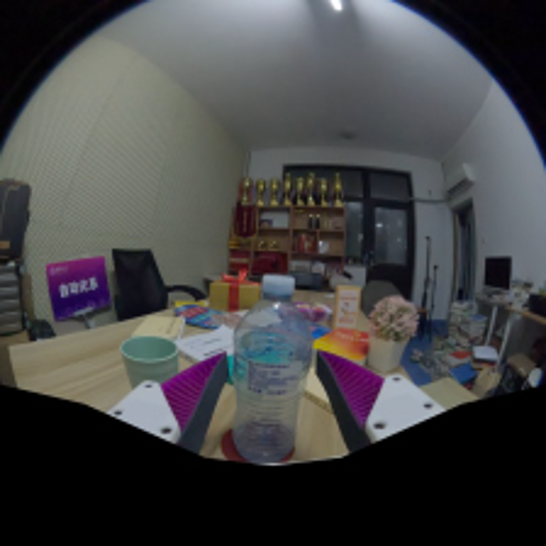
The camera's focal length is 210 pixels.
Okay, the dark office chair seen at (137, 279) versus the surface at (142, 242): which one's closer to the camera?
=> The dark office chair seen at (137, 279).
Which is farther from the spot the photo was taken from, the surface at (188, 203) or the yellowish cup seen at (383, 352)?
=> The surface at (188, 203).
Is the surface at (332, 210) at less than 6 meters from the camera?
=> Yes.
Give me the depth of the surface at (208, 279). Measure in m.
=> 2.89 meters.
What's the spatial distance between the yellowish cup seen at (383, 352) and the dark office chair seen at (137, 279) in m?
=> 1.67 meters.
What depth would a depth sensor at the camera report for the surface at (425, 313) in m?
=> 2.72 meters.
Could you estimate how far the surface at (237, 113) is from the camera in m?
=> 2.50 meters.
